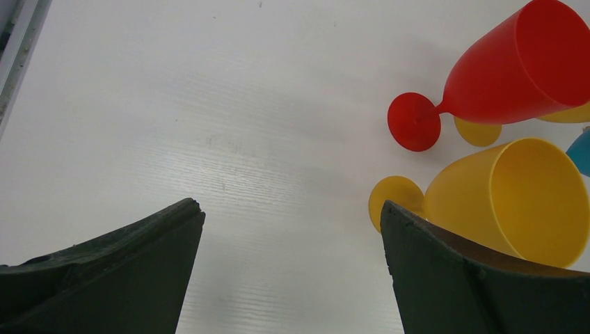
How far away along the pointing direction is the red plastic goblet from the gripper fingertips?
10.0 centimetres.

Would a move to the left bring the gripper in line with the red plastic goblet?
No.

